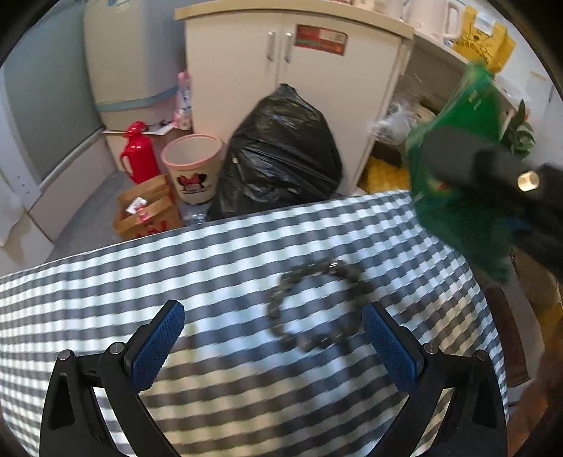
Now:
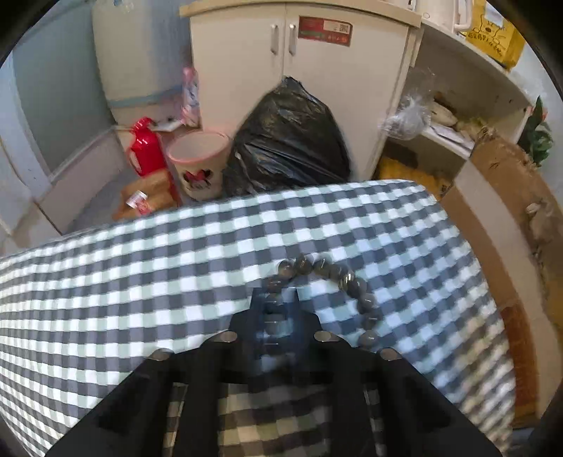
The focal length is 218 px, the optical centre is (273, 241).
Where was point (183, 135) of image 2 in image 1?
[176, 138]
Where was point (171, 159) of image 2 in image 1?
[166, 163]
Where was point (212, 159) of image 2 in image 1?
[206, 163]
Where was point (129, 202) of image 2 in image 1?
[128, 209]
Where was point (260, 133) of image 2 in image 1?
[256, 138]
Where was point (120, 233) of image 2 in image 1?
[168, 244]
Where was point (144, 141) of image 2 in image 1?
[137, 146]
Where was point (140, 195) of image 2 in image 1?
[139, 201]
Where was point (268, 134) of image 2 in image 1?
[263, 139]
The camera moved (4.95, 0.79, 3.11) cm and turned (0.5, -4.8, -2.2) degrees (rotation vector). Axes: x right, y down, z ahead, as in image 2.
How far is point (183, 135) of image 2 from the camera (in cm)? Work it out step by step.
In image 1: (176, 138)
Lens distortion: too large to triangulate
Depth ≈ 77.7 cm
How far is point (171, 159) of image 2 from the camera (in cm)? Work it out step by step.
In image 1: (166, 163)
Lens distortion: too large to triangulate
Depth ≈ 67.6 cm
